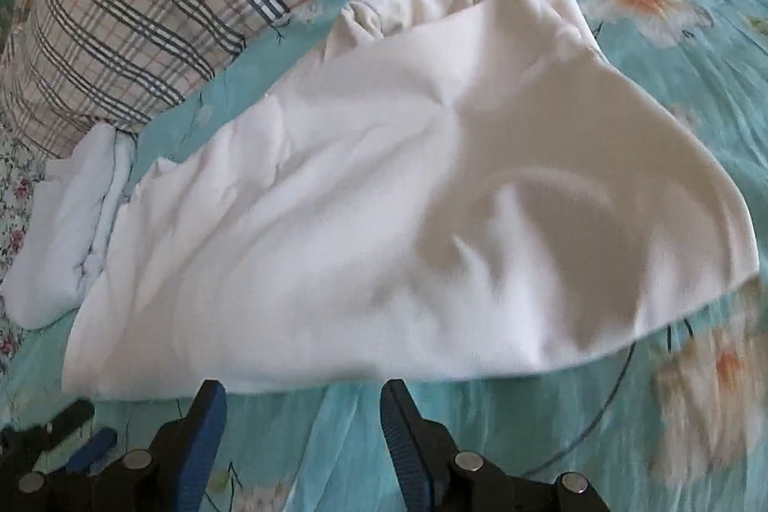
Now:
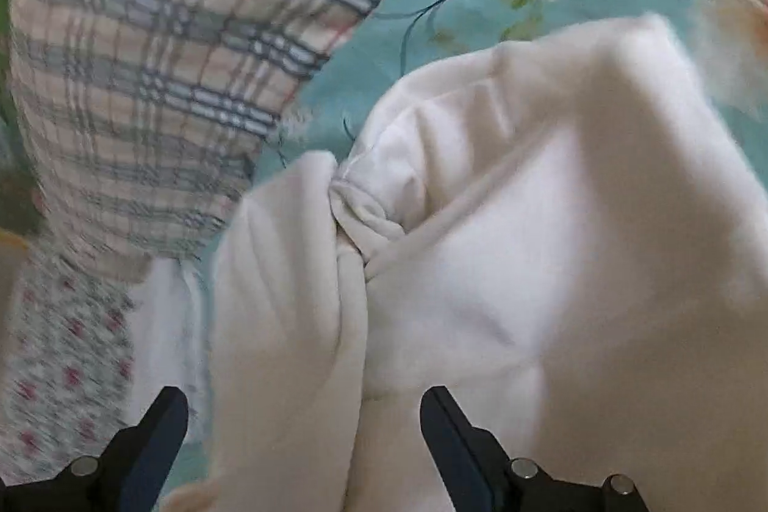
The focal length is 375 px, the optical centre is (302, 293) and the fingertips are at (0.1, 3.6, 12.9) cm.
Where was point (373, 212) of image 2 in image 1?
[374, 23]
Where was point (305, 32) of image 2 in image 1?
out of view
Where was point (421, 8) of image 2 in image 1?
out of view
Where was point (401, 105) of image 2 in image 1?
out of view
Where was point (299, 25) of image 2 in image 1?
out of view
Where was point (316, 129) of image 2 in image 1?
[325, 16]
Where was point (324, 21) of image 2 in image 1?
out of view
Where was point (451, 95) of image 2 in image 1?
out of view
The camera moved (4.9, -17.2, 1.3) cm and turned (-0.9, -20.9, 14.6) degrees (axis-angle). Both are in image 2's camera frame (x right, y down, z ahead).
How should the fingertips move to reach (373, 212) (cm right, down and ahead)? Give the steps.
In image 1: (374, 23)
Lens distortion: too large to triangulate
Depth ~ 18.8 cm
Right of the camera = (x - centre x) * depth / focal length = (373 - 302) * 18.8 / 375 = 3.6 cm
Down from the camera = (y - centre y) * depth / focal length = (212 - 293) * 18.8 / 375 = -4.1 cm
Offset = (right, down, depth) - fingertips = (3.6, -4.1, 18.8) - (0.1, 3.6, 12.9) = (3.5, -7.7, 5.9) cm
Would closing now pinch that exact spot? no
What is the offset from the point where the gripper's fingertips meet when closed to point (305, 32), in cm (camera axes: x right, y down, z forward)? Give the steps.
In image 1: out of view, so can't triangulate
Depth ~ 24.2 cm
Right of the camera ~ 0.2 cm
Down from the camera ~ -20.5 cm
Offset = (right, down, depth) - fingertips = (0.2, -20.5, 24.2) - (0.1, 3.6, 12.9) = (0.1, -24.1, 11.3) cm
Would closing now pinch that exact spot? no
